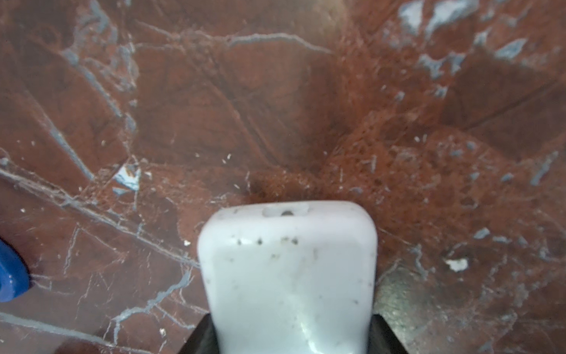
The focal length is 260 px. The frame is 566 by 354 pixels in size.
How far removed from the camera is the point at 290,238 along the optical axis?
72 mm

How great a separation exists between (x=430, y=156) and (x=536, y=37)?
3.5 cm

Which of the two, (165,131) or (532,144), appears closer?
(532,144)

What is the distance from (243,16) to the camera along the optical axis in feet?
0.246

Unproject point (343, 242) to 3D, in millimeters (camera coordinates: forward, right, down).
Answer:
(72, 17, 17)

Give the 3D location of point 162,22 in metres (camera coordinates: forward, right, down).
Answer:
(0.081, -0.036, -0.043)

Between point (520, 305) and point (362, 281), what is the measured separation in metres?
0.059

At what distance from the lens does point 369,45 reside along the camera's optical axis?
0.069m

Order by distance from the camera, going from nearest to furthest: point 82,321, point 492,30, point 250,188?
point 492,30 < point 250,188 < point 82,321

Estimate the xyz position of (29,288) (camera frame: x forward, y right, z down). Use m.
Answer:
(0.149, -0.139, 0.057)

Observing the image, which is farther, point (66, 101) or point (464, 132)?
point (66, 101)

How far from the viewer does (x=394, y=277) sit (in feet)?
0.299

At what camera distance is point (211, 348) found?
8.2cm

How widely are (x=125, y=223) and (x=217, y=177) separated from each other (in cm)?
5.1

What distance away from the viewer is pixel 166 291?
123mm

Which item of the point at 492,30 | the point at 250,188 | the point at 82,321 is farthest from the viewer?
the point at 82,321

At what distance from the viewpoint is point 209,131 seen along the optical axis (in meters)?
0.090

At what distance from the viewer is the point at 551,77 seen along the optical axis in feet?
0.202

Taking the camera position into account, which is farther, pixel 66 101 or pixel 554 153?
pixel 66 101

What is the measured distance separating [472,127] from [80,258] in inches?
6.65

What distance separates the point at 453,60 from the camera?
66mm

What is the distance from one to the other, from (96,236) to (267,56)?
0.108 m

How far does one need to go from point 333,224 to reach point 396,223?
27 millimetres
